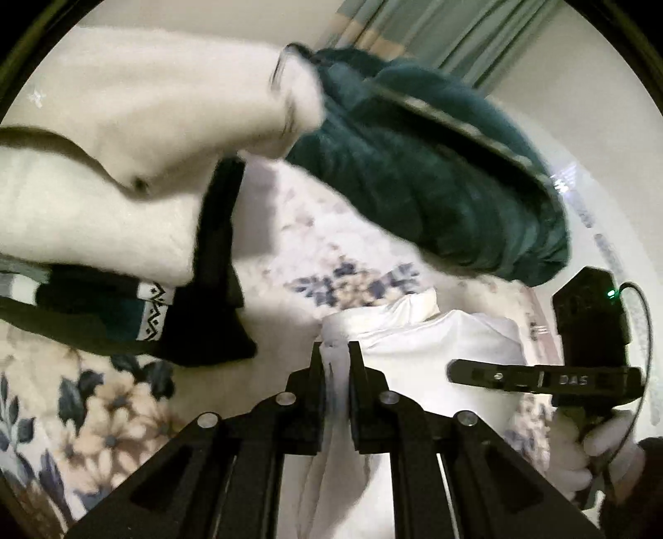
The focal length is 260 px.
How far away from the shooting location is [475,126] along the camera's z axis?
0.275 meters

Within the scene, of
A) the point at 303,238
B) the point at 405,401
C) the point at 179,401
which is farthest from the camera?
the point at 303,238

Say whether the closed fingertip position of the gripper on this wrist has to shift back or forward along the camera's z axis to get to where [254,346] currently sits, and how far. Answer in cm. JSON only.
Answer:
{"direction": "forward", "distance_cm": 5.7}

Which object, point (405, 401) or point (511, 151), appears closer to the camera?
point (405, 401)

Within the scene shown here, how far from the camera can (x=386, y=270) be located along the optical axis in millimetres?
302

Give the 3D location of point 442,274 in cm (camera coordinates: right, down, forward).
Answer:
(17.2, -0.3, 36.6)

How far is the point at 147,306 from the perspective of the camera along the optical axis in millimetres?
123

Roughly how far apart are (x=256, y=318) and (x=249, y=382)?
0.054m

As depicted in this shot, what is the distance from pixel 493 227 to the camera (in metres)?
0.312

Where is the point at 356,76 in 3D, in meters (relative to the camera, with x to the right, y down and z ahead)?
(0.053, -0.428, 0.416)

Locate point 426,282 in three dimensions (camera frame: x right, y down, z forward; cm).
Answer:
(13.1, 0.8, 33.1)

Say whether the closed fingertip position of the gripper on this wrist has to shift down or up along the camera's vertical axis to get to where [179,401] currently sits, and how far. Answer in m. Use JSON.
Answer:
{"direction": "down", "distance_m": 0.055}

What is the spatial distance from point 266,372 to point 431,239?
0.928 feet

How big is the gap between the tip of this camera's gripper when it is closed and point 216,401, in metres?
0.103

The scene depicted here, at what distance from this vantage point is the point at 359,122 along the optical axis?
1.230ft

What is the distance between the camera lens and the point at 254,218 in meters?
0.252

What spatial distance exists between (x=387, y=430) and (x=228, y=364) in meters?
0.142

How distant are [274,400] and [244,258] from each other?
168 mm

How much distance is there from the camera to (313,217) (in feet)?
0.957

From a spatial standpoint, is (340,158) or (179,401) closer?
(179,401)

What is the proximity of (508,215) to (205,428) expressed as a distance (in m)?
0.427

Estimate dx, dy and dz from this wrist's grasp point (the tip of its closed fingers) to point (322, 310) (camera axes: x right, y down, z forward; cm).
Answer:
(-0.8, -0.4, 10.2)

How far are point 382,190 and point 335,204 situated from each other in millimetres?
69

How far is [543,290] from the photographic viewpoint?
2.119 feet

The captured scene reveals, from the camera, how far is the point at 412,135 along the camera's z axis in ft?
1.088

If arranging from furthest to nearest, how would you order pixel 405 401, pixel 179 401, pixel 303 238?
pixel 303 238 → pixel 179 401 → pixel 405 401

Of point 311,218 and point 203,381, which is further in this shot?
point 311,218
